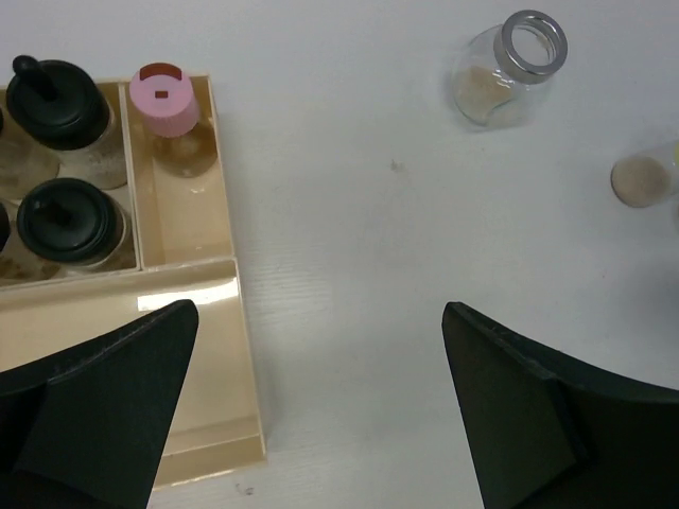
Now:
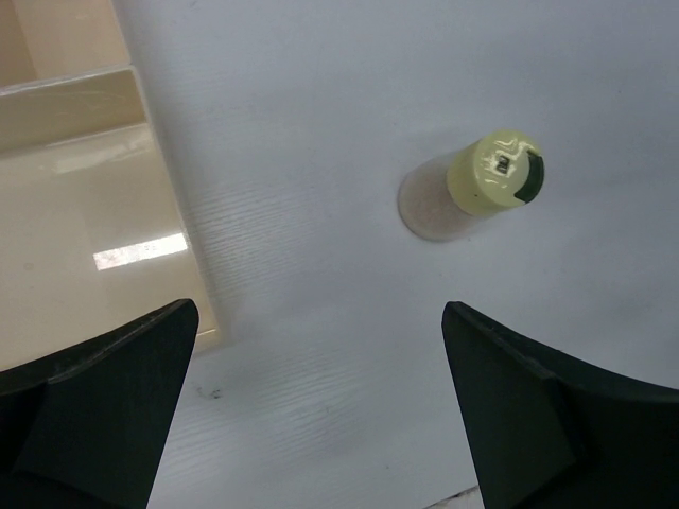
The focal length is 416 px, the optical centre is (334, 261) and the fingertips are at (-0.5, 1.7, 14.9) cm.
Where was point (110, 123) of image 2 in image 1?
[209, 277]
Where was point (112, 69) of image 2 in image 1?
[221, 258]
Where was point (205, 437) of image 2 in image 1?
out of view
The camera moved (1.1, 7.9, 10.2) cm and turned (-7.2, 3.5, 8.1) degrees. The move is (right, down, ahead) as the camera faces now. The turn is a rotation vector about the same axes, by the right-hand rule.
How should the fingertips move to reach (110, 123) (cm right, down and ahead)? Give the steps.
In image 1: (209, 277)
Lens distortion: small
Corrected for the turn = (209, 277) rotated by (7.2, -3.5, -8.1) degrees = (181, 244)
Parallax in y = 244 - 123 = 121 px
Pixels from centre = 244 - 261 = -17 px
Depth = (focal length * move down - pixels from centre * move ahead) / parallax = (416 * 7.9 - (-17) * 10.2) / 121 = (3286.4 - (-173.4)) / 121 = 3459.8 / 121 = 28.6 cm
Right of the camera: about -15.6 cm
Down from the camera: about -9.6 cm
Offset = (right, down, depth) - fingertips = (-15.6, -9.6, 28.6) - (-0.5, 1.7, 14.9) = (-15.1, -11.3, 13.7) cm
Would the fingertips close on that exact spot? no
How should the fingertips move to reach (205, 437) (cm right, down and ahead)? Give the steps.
In image 1: out of view, so can't triangulate
Estimated depth: about 29.3 cm
Right of the camera: about -9.2 cm
Down from the camera: about 12.5 cm
Offset = (right, down, depth) - fingertips = (-9.2, 12.5, 29.3) - (-0.5, 1.7, 14.9) = (-8.7, 10.8, 14.4) cm
Would the fingertips close on that exact spot? no
